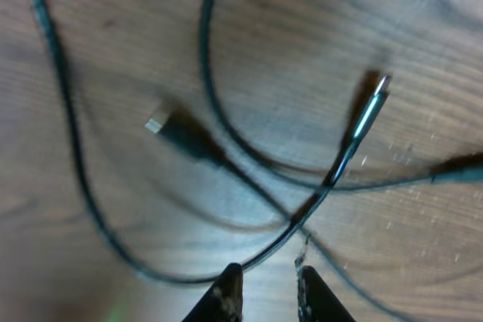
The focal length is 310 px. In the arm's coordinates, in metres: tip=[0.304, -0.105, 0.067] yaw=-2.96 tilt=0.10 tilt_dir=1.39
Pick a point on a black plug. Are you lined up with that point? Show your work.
Black plug: pixel (172, 123)
Spot straight below the gripper: (276, 160)
Gap right in the image ≈ -0.048 m
Gap up in the image ≈ 0.023 m
Image right, in the arm's axes = (cos(yaw), sin(yaw)) = (cos(-2.96), sin(-2.96)) = (-0.984, -0.181)
Image up, in the arm's axes = (-sin(yaw), cos(yaw)) = (0.181, -0.984)
Move = gap right × image right + gap up × image up = -0.048 × (-0.984, -0.181) + 0.023 × (0.181, -0.984) = (0.051, -0.014) m
Goal = tip + move = (0.304, -0.105) + (0.051, -0.014) = (0.355, -0.119) m
Distance to move = √(0.051² + (-0.014)²) = 0.053 m
Lined up (within 0.02 m)? 0.053 ≥ 0.02, so no
